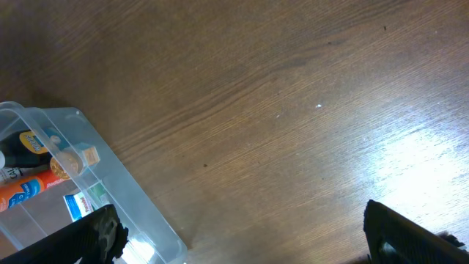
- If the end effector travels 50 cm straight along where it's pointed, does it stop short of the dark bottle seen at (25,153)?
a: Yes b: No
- b: No
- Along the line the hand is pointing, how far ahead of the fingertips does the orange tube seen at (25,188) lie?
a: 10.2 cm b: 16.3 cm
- b: 16.3 cm
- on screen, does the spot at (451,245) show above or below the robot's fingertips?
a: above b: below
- b: below
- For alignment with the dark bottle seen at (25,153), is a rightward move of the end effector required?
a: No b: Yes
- a: No
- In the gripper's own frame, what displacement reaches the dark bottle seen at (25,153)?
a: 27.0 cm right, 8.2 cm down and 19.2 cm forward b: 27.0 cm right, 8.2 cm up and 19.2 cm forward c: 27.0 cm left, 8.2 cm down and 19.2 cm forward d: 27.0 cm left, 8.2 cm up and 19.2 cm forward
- c: 27.0 cm left, 8.2 cm down and 19.2 cm forward
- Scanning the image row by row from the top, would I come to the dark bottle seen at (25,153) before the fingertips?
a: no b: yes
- b: yes
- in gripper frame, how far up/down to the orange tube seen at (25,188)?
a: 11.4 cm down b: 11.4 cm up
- a: 11.4 cm down
